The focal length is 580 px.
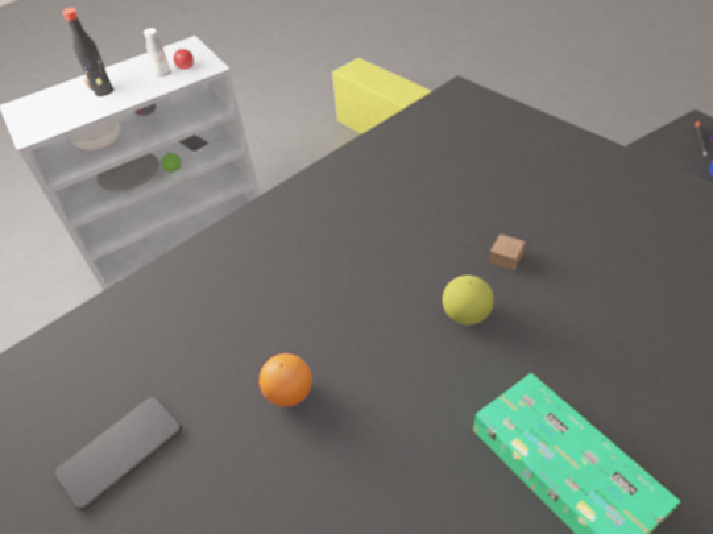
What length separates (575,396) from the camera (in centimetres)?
67.9

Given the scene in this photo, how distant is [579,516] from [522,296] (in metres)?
0.31

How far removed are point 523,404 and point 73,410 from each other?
54.3cm

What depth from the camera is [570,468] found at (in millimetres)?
582

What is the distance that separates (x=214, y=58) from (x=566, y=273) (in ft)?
4.46

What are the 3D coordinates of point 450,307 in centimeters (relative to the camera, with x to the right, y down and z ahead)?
(11.7, 5.2, 73.4)

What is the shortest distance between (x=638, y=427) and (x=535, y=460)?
14.2 cm

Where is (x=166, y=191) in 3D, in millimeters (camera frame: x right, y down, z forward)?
(-666, -262, 2034)

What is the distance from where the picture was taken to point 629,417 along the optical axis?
0.66 m

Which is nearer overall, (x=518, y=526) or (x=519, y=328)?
(x=518, y=526)

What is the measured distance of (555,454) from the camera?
59.4cm

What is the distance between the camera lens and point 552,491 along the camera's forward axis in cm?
57.0

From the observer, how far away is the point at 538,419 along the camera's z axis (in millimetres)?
621

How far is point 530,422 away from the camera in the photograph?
2.033 feet

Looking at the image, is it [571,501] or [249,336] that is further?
[249,336]

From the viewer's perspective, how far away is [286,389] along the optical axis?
2.153 ft

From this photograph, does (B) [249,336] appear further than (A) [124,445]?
Yes
